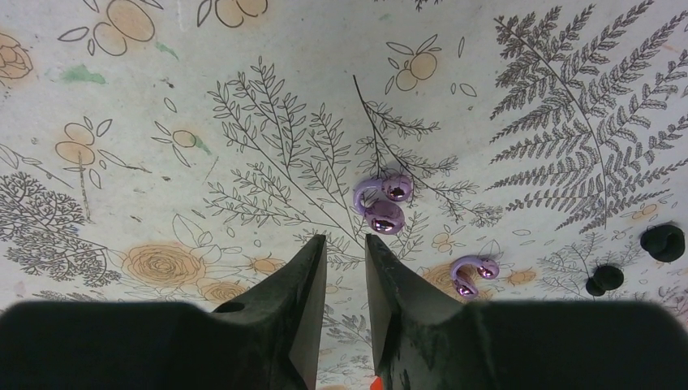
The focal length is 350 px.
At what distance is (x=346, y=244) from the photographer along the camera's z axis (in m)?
0.193

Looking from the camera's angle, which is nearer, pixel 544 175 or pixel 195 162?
pixel 195 162

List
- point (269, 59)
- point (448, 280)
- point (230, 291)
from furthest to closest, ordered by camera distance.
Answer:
1. point (448, 280)
2. point (230, 291)
3. point (269, 59)

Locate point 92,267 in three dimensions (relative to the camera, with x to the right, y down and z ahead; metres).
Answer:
(-0.134, 0.036, 0.182)

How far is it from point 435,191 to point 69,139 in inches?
6.04

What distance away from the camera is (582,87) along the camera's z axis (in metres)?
0.139

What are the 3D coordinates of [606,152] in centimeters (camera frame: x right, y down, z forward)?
(12.4, -2.2, 16.6)

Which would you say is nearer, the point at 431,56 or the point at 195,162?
the point at 431,56

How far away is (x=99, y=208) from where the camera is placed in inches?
6.07

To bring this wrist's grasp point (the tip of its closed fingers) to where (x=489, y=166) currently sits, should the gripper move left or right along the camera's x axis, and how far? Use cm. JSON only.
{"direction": "right", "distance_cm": 6.7}

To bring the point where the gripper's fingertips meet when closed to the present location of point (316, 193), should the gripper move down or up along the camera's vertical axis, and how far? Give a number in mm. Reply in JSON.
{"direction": "up", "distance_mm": 21}

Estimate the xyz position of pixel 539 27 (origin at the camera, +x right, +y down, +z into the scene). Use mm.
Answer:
(66, -59, 120)

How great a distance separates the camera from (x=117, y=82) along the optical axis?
117 millimetres

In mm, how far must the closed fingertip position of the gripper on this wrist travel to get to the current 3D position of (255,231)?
54

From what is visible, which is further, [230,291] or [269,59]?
[230,291]

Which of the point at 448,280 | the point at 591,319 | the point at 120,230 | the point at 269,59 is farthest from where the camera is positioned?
the point at 448,280

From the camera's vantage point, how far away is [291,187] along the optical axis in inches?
6.26

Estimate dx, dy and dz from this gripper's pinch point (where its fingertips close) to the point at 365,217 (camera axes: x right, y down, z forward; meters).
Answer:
(0.009, -0.010, 0.018)

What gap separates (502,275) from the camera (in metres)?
0.238

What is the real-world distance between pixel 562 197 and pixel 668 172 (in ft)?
0.180

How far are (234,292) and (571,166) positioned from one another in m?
0.198

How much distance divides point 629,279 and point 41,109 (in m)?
0.365

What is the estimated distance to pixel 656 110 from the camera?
152 millimetres

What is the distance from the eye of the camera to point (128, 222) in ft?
0.532

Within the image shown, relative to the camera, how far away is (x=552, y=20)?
0.390 ft

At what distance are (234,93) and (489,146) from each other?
4.29 inches

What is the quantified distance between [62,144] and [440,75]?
0.470 ft
